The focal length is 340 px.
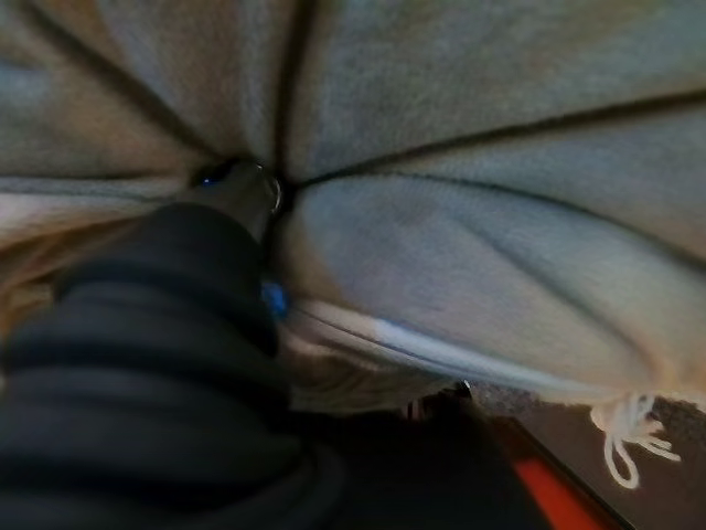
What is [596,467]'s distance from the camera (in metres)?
0.83

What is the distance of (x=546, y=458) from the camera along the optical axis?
955mm

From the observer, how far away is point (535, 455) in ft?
3.19
